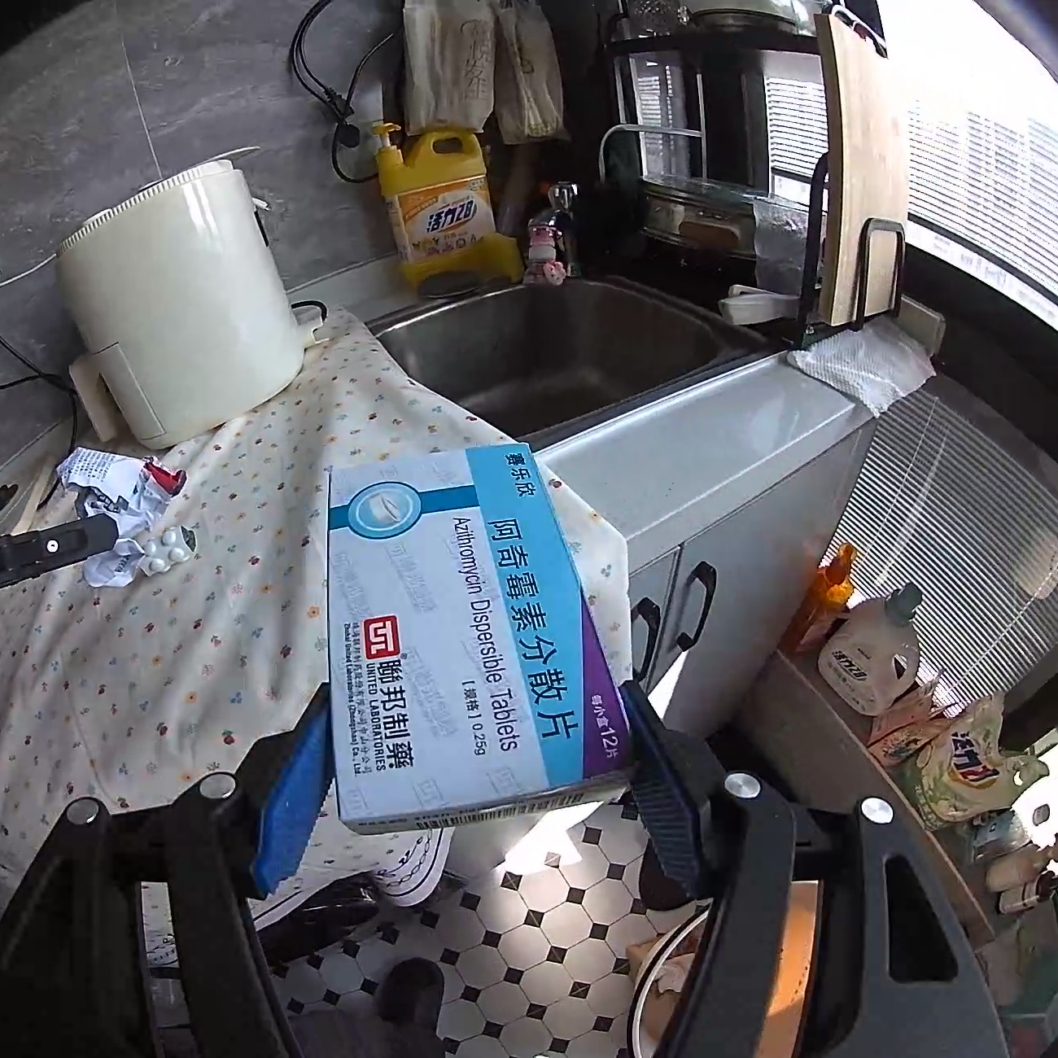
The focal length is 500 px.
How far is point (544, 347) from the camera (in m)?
0.61
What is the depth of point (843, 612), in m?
0.65
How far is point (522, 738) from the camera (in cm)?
9.9
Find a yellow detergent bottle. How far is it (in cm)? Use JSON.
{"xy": [438, 196], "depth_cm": 51.9}
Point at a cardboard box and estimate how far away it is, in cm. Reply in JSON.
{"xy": [474, 696], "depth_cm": 10.4}
